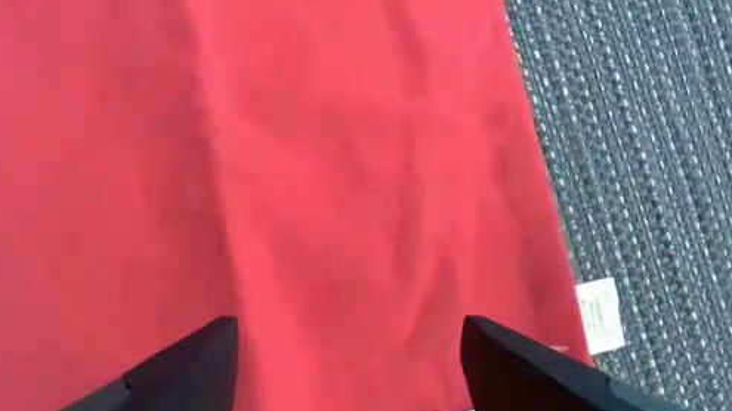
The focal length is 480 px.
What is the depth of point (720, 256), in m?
0.19
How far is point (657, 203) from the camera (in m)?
0.18
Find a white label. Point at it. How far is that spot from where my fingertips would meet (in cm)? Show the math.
Where the fingertips would meet: pixel (367, 345), depth ≈ 10.9 cm
White label: pixel (598, 299), depth ≈ 17.8 cm
Forward = object depth − fingertip depth = 17.8 − 10.9 = 6.9 cm
Right of the fingertips ≈ 9.3 cm
Down from the fingertips ≈ -0.5 cm
Straight-line distance = √(forward² + right² + down²) = √(6.9² + 9.3² + (-0.5)²) = 11.6 cm
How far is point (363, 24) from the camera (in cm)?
17.0
